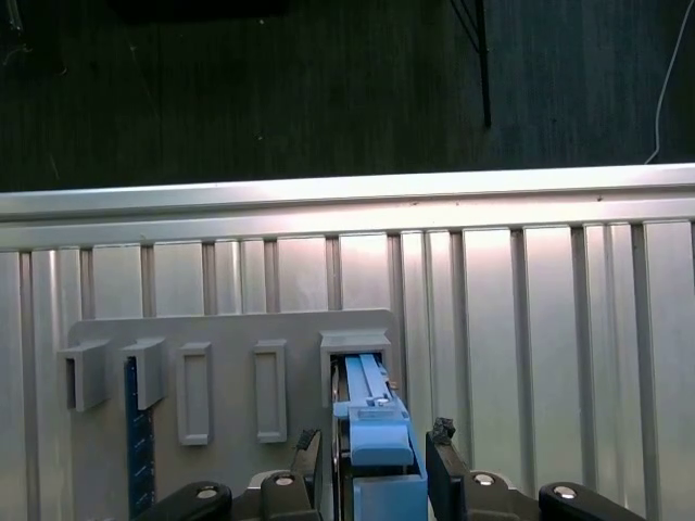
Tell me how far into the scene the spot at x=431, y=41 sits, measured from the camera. 43.9 inches.
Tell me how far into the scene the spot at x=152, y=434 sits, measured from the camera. 10.3 inches.
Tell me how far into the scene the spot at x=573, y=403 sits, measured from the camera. 10.8 inches.
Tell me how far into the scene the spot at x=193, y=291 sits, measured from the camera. 10.8 inches.
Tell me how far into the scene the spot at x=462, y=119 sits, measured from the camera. 43.6 inches.
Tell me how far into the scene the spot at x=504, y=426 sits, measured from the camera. 10.8 inches.
